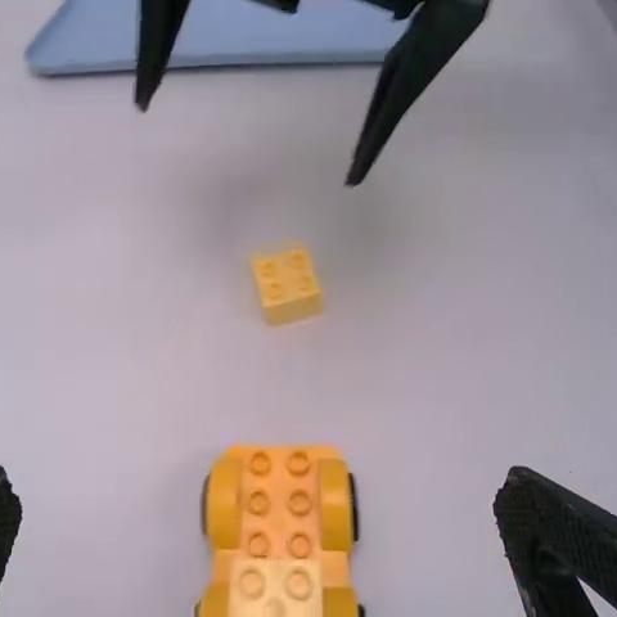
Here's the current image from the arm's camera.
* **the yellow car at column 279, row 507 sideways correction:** right: 1 cm
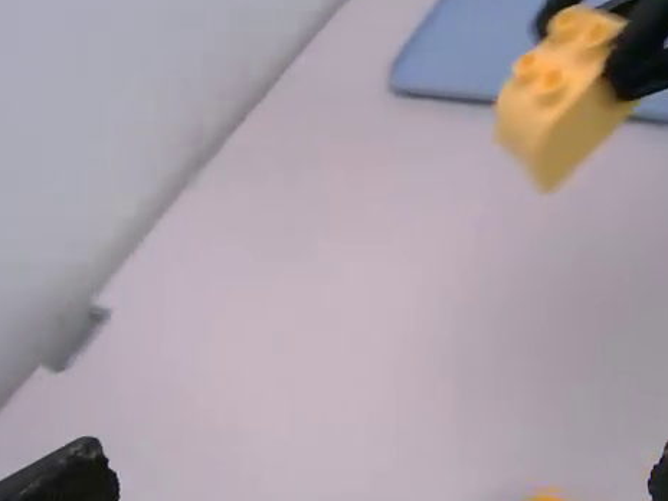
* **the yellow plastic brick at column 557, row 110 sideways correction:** right: 5 cm
